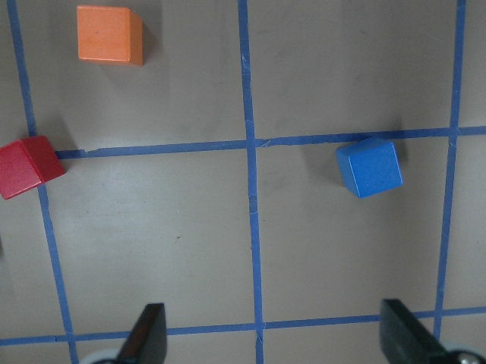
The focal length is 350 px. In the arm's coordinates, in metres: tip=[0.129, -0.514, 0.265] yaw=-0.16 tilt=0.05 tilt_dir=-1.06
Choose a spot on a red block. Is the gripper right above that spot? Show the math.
Red block: pixel (29, 162)
Spot straight below the gripper: (248, 198)
Offset right in the picture ≈ -0.222 m
Offset up in the picture ≈ 0.052 m
Picture right, in the arm's axes = (cos(yaw), sin(yaw)) = (cos(-0.16), sin(-0.16)) = (0.987, -0.159)
Picture up, in the arm's axes = (-sin(yaw), cos(yaw)) = (0.159, 0.987)
Move = offset right × picture right + offset up × picture up = -0.222 × (0.987, -0.159) + 0.052 × (0.159, 0.987) = (-0.211, 0.087) m
Target = tip + move = (0.129, -0.514) + (-0.211, 0.087) = (-0.082, -0.427) m
Length of the move = √((-0.211)² + 0.087²) = 0.228 m
Lined up (within 0.02 m)? 0.228 ≥ 0.02, so no
